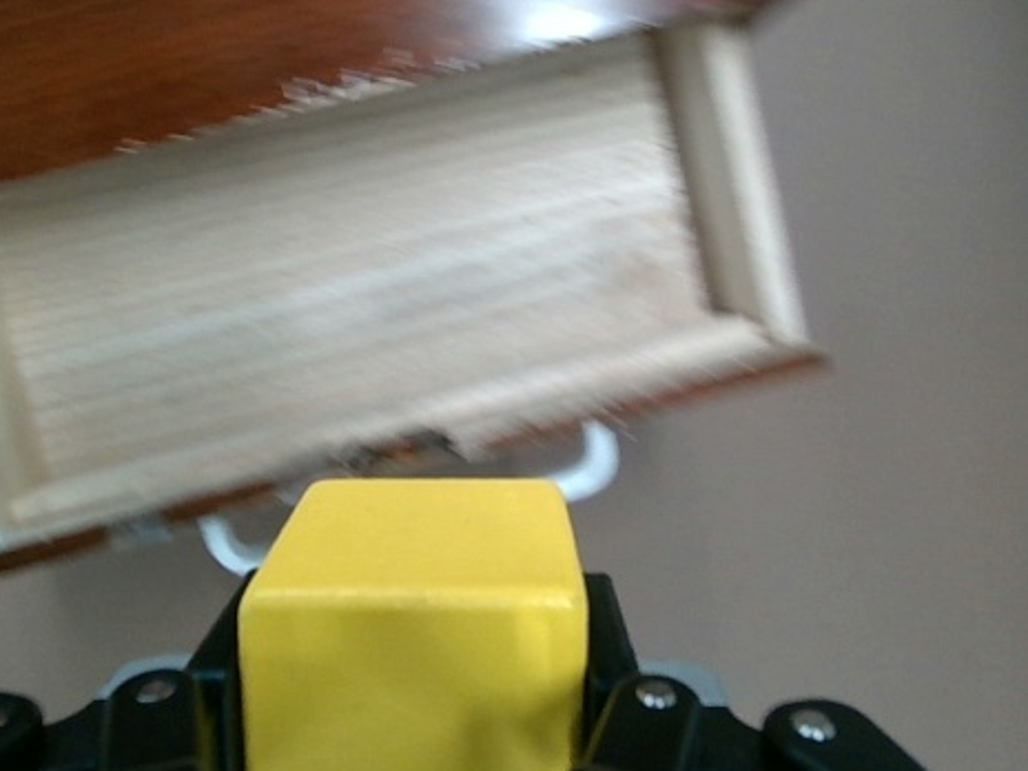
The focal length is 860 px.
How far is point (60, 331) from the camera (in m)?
0.356
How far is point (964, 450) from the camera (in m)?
0.517
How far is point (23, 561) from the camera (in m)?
0.290
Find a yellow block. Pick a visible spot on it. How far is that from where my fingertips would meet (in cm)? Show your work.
Where the fingertips would meet: at (434, 619), depth ≈ 16.4 cm
Yellow block: at (413, 614), depth ≈ 12.0 cm
Ahead = object depth − fingertip depth = 12.0 − 16.4 = -4.4 cm
Right of the fingertips ≈ 0.0 cm
Down from the fingertips ≈ -1.7 cm
Straight-line distance = √(ahead² + right² + down²) = √((-4.4)² + 0.0² + (-1.7)²) = 4.7 cm
